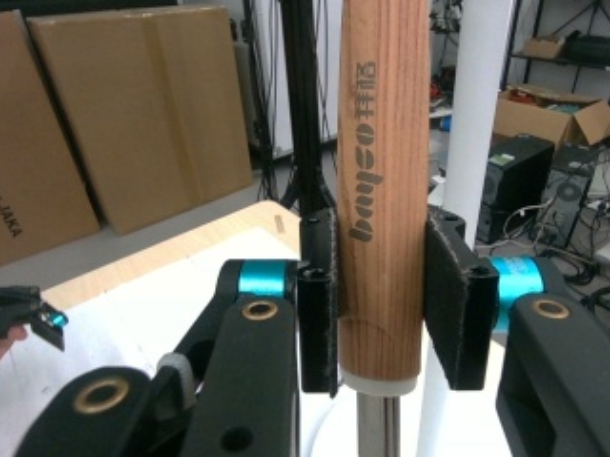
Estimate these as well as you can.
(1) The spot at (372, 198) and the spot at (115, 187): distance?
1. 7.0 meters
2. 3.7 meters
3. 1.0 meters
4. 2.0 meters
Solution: 4
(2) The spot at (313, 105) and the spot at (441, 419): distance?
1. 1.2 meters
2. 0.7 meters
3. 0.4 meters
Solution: 1
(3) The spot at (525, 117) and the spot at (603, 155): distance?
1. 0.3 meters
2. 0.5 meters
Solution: 2
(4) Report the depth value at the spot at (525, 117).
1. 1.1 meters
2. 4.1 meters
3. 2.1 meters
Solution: 3
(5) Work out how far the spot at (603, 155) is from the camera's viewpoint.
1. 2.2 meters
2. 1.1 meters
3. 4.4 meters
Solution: 1
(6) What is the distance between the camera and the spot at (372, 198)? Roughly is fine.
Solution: 0.1 meters
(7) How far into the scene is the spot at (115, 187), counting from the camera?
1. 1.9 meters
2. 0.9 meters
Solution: 1
